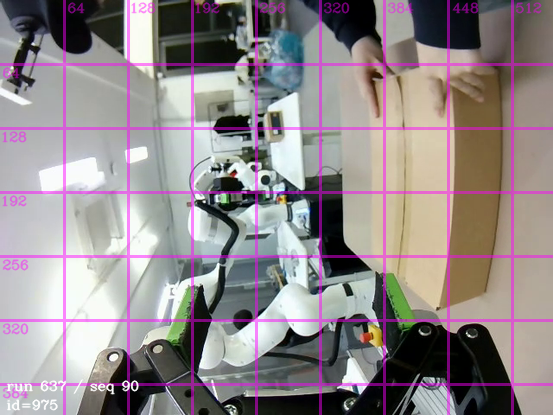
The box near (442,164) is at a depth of 0.38 meters.
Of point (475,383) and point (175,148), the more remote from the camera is point (175,148).
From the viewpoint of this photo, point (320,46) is 3.26 meters away.
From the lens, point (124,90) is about 3.86 meters away.
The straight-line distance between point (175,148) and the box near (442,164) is 6.06 meters.
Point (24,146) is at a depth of 1.62 meters.
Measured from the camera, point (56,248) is 1.94 meters away.
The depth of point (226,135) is 5.87 meters.
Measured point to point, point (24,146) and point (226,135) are 4.44 meters apart.
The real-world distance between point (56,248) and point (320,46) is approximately 3.34 meters.
